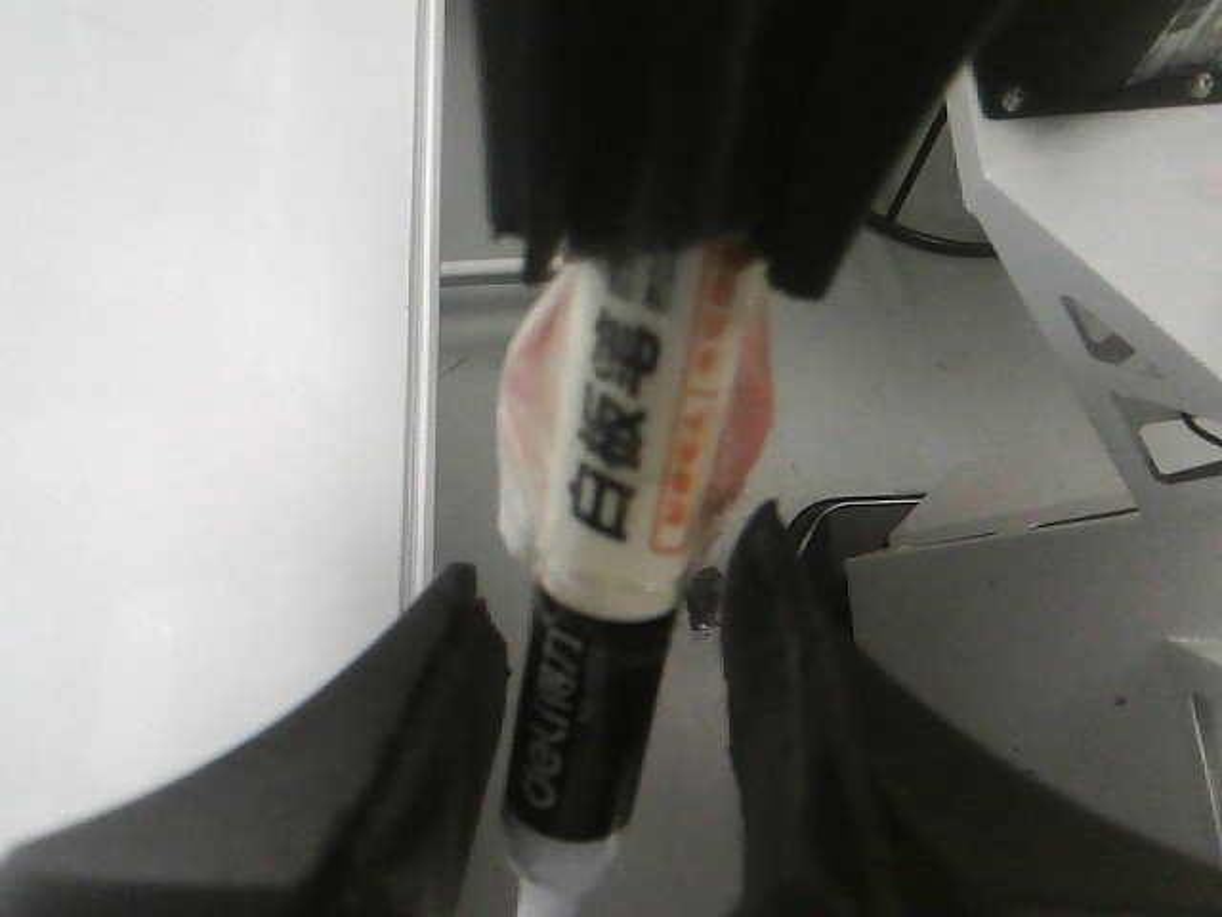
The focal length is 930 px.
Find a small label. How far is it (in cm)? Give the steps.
Position in the image: (592, 677)
Opposite edges: (519, 709), (647, 731)
Size in the image = √((647 − 519)² + (731 − 709)²) = 130 px
Actual size ≈ 1.4 cm
Distance from the camera = focal length × actual size ÷ size in the image = 930 × 1.4 ÷ 130 = 10.0 cm
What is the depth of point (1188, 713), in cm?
49.5
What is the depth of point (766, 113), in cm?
7.1
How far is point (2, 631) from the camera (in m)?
0.264
